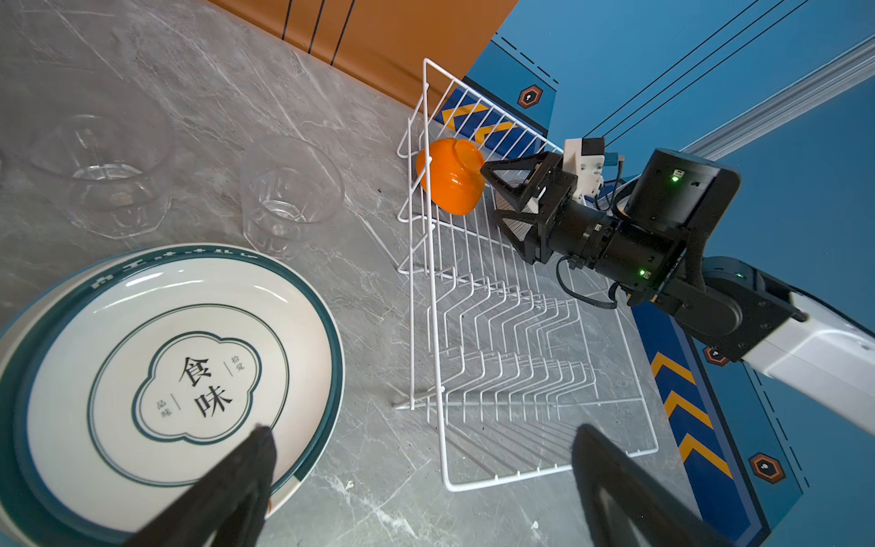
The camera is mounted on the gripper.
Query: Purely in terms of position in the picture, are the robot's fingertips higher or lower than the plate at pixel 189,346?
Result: lower
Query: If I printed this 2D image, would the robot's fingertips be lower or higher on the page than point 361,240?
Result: lower
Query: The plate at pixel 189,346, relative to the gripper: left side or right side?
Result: left
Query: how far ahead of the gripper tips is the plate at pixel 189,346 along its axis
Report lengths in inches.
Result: about 4.8 in
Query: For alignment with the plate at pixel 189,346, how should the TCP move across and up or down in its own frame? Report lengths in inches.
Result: 6.9 in to the left / 2.6 in down
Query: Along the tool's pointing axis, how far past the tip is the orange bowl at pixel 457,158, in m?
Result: about 0.382 m
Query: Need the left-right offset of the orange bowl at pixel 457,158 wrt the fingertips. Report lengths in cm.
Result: 4.8 cm to the right
